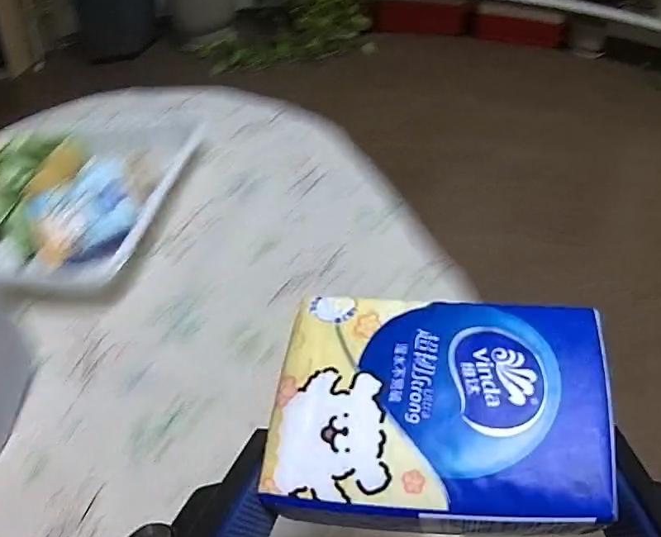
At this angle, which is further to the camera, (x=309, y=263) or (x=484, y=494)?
(x=309, y=263)

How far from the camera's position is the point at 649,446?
65.6 centimetres

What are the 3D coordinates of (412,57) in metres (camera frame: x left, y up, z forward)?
(-0.258, 0.737, 1.641)

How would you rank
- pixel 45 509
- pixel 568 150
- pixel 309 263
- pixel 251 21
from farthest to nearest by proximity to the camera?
pixel 251 21 > pixel 568 150 > pixel 309 263 > pixel 45 509

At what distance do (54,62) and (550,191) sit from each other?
7.435ft

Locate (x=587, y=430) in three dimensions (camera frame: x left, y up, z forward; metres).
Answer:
(-0.050, -0.032, 0.087)

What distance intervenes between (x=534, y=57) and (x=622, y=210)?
0.883 m

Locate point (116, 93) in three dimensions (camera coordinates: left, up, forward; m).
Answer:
(0.266, 0.210, 0.553)

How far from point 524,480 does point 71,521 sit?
0.766ft

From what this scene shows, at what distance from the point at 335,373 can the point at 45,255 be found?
0.964ft

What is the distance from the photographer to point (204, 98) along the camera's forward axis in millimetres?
513

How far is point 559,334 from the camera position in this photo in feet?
0.335

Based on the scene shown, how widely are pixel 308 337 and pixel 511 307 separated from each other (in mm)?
46

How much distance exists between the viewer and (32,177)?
1.210 feet

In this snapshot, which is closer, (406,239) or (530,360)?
(530,360)

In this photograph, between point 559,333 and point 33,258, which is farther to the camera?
point 33,258

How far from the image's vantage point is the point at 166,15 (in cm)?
204.3

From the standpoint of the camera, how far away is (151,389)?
266 millimetres

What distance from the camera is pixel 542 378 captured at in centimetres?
9.6

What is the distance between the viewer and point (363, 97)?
1.451 metres

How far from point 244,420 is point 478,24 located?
1876 millimetres

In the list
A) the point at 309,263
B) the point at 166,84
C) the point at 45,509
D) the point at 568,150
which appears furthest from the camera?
the point at 166,84

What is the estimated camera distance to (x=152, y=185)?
0.382m
